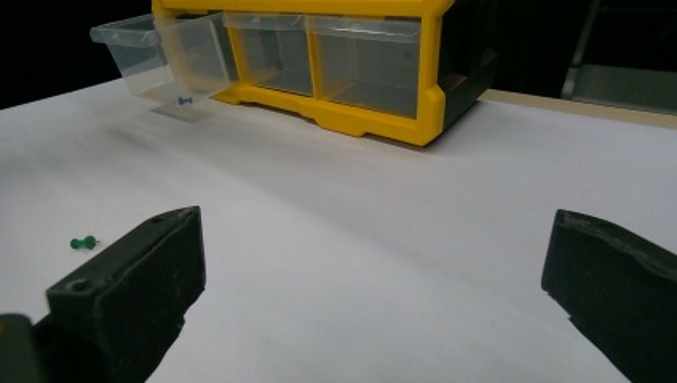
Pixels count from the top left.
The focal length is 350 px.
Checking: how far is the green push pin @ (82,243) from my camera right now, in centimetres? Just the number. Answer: 23.4
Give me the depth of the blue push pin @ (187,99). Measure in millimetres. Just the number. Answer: 376
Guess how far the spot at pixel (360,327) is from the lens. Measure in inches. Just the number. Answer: 6.7
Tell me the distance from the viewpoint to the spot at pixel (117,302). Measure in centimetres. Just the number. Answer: 6.1
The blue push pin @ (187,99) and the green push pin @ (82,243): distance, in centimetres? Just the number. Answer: 19.6
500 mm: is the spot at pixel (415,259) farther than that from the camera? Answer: No
